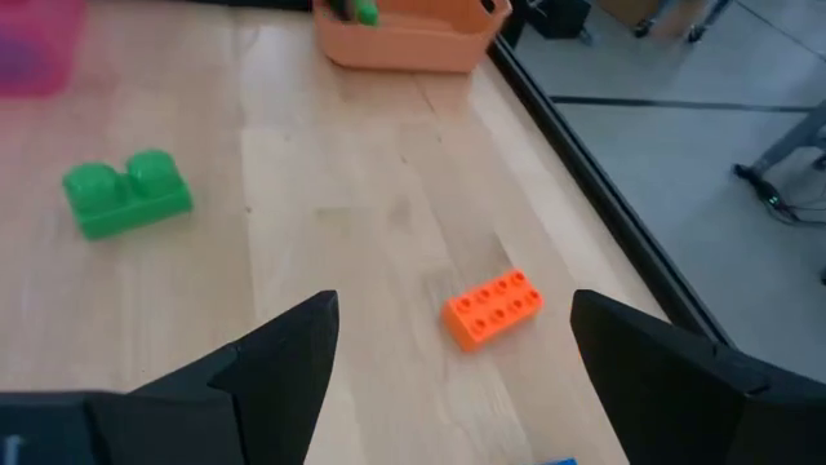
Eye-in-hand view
Width-wise, the orange block at pixel (503, 302) comes in at 0.03 meters.
Straight-line distance, the orange block at pixel (503, 302) to the green block at pixel (119, 200): 0.25 meters.
